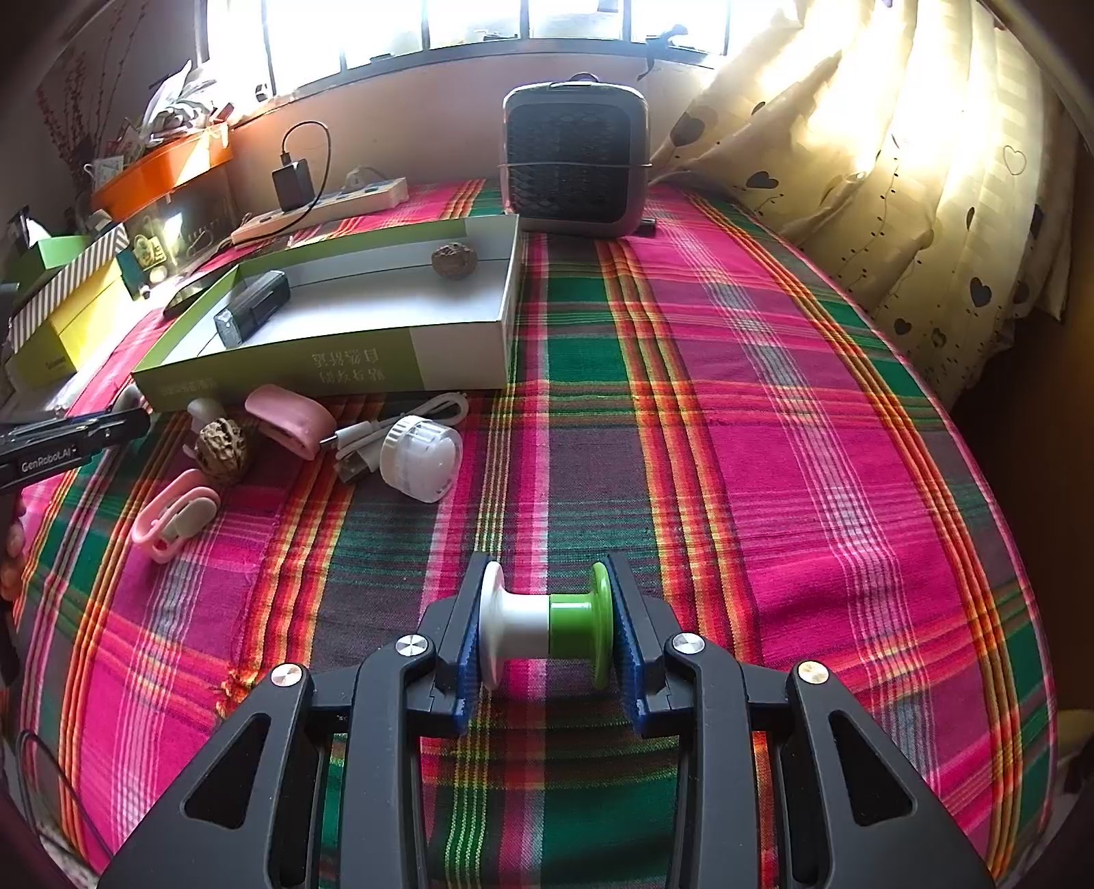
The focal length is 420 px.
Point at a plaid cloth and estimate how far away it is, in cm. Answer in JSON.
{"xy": [701, 412], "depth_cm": 17.6}
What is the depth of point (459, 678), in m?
0.072
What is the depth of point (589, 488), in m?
0.151
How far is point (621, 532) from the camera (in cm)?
13.9
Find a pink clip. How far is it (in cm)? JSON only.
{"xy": [294, 421], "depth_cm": 14.8}
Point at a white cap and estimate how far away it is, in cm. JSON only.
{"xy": [423, 452], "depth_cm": 13.1}
